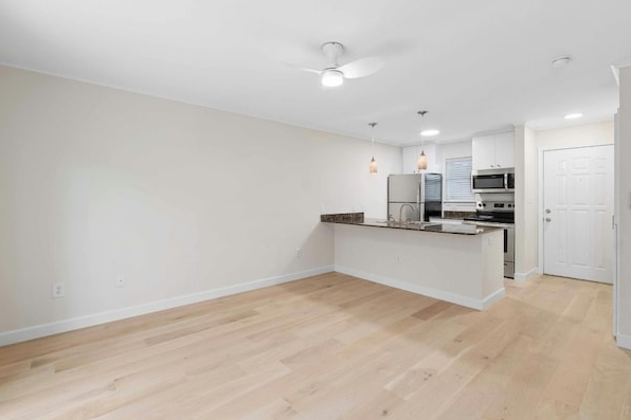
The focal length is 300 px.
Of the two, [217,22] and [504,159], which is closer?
[217,22]

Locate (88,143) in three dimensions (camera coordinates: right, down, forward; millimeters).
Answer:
(-2341, -687, 3061)

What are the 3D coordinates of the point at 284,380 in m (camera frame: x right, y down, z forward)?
(-0.23, 1.26, 2.22)

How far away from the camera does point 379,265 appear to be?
4.71m

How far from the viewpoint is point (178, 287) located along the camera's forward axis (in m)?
3.67

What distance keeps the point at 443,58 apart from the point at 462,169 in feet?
13.3

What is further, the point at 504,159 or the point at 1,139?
the point at 504,159

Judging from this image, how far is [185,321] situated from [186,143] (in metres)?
2.10

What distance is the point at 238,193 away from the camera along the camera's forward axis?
4.20 metres

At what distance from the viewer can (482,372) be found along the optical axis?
7.55ft

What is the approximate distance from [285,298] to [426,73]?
307 centimetres

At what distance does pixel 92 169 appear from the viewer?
3091 mm

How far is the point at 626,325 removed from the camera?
2.73 metres

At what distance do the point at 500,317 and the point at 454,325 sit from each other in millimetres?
626

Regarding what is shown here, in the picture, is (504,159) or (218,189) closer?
(218,189)

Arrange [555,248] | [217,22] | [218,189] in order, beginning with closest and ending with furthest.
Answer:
[217,22] < [218,189] < [555,248]

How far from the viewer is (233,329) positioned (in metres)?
3.06

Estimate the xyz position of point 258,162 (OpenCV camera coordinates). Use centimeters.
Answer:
(-84, -70, 441)

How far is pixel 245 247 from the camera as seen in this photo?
427cm

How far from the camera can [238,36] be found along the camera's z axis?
88.3 inches

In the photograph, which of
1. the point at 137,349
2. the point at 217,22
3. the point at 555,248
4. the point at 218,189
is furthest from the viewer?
the point at 555,248

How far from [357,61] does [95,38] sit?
6.54 feet

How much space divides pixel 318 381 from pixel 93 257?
2616 mm
